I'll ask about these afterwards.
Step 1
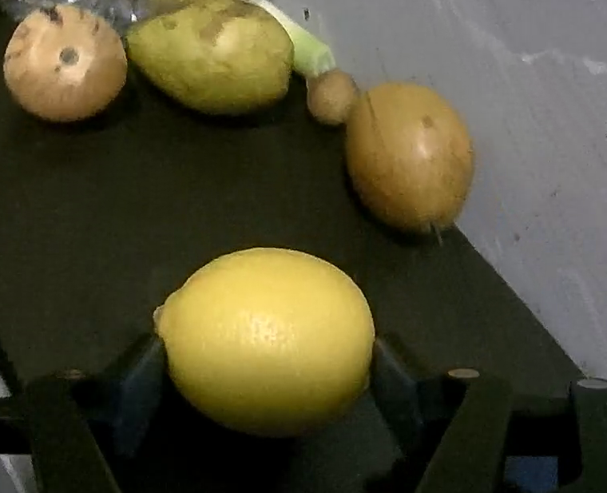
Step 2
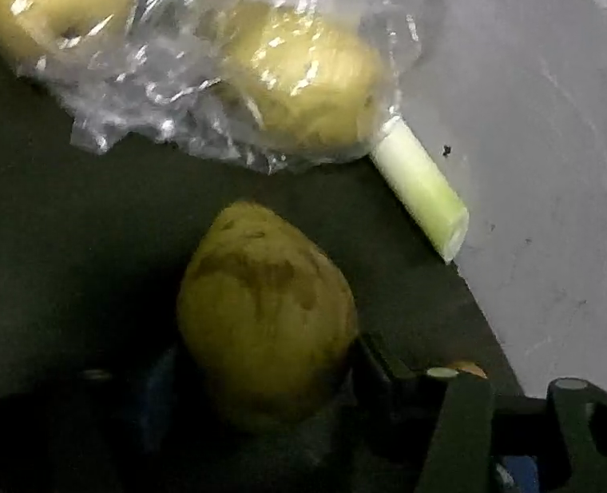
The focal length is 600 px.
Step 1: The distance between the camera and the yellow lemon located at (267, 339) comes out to 0.14 m.
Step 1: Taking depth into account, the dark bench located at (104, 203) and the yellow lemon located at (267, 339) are 0.11 m apart.
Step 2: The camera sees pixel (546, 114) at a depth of 0.20 m.
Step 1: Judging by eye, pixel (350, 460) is 0.19 m from the camera.
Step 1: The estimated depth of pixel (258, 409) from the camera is 0.14 m.
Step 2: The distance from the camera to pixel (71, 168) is 0.19 m.
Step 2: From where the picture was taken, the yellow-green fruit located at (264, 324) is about 0.14 m away.
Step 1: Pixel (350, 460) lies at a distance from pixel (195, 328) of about 0.08 m.
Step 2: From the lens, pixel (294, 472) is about 0.18 m away.
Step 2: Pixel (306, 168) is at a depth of 0.23 m.
